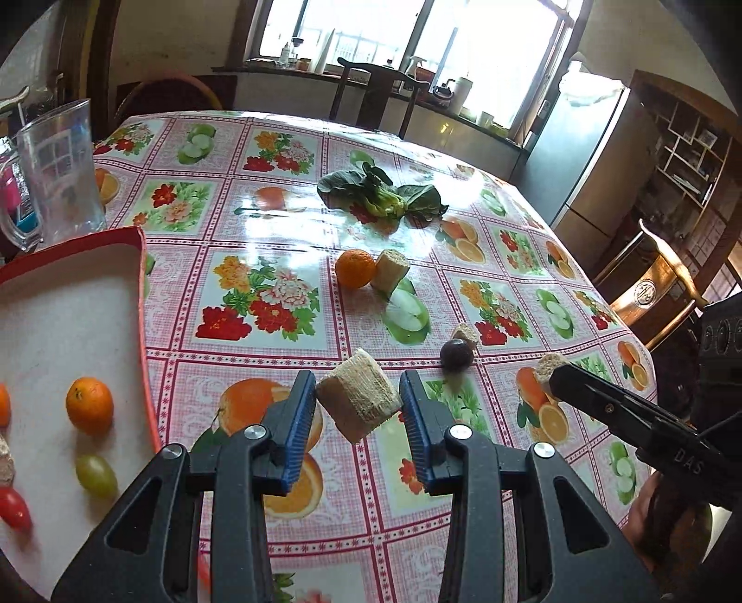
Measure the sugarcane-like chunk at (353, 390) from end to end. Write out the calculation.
Actual size ≈ 2.9 cm
Opposite edges: (335, 367), (380, 425)
Size in the image = sqrt((380 - 335)^2 + (425 - 367)^2) = 73 px
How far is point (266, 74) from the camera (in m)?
1.070
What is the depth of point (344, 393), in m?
0.105
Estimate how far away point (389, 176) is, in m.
0.412
